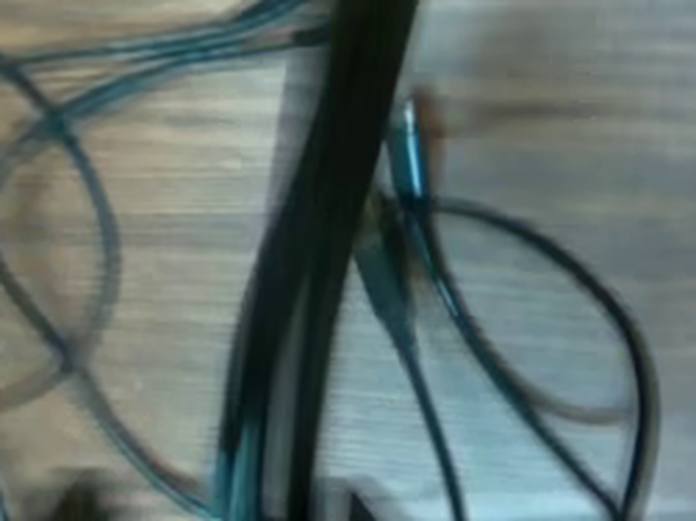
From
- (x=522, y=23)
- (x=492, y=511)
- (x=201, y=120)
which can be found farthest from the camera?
(x=492, y=511)

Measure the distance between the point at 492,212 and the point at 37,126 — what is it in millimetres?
149

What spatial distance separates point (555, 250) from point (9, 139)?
180 mm

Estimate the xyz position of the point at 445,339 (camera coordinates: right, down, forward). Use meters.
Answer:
(0.029, 0.024, 0.289)

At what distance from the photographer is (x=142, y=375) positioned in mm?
312

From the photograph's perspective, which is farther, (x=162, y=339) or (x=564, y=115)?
(x=162, y=339)

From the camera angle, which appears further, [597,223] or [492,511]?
[492,511]

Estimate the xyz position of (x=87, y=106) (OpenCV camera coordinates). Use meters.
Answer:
(-0.085, -0.050, 0.284)

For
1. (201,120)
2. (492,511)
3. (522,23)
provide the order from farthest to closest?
(492,511), (201,120), (522,23)

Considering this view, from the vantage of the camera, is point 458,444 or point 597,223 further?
point 458,444

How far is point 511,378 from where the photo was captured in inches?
11.39

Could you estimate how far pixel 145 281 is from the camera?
0.986 feet

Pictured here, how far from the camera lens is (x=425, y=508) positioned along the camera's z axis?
309mm

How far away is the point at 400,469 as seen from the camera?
306 millimetres

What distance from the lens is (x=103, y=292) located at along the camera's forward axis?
0.304 meters

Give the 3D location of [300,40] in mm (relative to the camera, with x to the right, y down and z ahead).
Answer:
(-14, -66, 267)

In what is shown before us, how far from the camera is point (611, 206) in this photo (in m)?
0.268

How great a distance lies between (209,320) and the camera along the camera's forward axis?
30.0 centimetres

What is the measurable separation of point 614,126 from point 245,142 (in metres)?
0.108

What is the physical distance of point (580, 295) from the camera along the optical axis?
278 millimetres

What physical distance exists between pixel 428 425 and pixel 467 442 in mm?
13

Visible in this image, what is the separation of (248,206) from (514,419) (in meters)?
0.106

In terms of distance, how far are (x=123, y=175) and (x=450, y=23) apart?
0.377ft
